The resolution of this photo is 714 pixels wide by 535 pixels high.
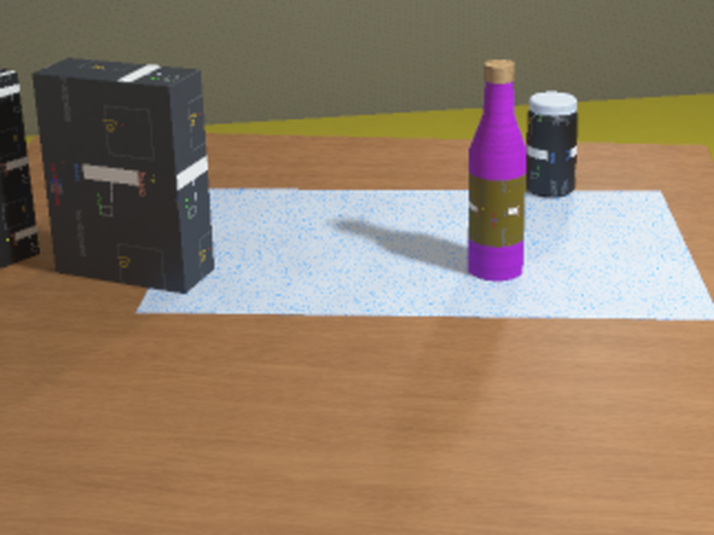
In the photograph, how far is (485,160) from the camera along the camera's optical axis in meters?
1.200

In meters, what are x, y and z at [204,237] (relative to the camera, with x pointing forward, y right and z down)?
(1.262, -0.164, -0.033)

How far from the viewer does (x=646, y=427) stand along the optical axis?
0.997 m

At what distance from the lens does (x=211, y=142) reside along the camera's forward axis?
1.687 metres

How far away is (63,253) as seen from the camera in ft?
4.205

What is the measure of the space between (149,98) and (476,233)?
14.46 inches

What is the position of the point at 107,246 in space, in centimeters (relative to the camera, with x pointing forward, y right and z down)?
(125.5, -26.7, -2.3)

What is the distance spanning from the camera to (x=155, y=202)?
1.208 meters

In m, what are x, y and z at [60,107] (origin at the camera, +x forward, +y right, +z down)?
(1.204, -0.306, -0.166)

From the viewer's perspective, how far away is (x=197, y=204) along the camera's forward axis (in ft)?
4.059

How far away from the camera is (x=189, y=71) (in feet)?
3.909

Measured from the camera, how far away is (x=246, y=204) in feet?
4.814

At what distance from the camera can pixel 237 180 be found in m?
1.546
